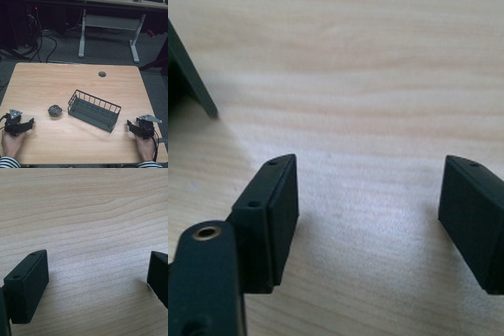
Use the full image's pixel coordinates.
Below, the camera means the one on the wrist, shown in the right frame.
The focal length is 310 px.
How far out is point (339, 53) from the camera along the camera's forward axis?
15.5cm

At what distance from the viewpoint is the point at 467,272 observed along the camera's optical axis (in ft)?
0.320

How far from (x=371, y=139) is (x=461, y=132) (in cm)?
3.8

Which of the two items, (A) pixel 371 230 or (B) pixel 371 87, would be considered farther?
(B) pixel 371 87

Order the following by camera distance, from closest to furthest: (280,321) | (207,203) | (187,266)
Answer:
(187,266)
(280,321)
(207,203)

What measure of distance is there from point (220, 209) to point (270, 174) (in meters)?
0.044

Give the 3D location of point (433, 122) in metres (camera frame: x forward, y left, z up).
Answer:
(0.129, -0.042, 0.020)

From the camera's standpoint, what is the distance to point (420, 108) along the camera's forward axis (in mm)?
133

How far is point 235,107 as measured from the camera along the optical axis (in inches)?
5.52

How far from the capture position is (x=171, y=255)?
107 millimetres

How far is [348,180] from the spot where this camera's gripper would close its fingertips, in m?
0.010

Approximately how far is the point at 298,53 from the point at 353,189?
0.272 ft

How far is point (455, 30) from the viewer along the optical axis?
0.160 metres

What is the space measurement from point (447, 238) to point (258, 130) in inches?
3.44

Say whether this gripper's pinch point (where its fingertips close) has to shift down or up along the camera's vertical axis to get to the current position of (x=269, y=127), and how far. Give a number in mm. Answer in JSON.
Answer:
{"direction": "up", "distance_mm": 24}

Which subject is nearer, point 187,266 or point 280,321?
point 187,266

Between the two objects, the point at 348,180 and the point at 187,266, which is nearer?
the point at 187,266

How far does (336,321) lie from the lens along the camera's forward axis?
0.093 meters

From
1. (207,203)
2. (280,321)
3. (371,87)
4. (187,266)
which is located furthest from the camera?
(371,87)

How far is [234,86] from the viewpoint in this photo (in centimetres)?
14.7

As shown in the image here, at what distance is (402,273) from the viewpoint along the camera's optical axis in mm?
99

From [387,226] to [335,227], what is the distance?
1.8 centimetres

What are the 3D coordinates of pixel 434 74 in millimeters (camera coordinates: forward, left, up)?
(144, -47, 45)

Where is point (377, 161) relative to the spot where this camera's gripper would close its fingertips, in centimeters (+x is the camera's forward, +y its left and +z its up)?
(0.9, -0.4, 0.9)

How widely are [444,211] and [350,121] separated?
0.057 meters

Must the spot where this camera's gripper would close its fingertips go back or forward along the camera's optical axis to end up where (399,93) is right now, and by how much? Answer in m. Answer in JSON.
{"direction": "forward", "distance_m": 0.027}

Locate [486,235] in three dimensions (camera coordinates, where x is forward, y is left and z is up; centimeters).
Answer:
(6.9, -3.5, -1.6)
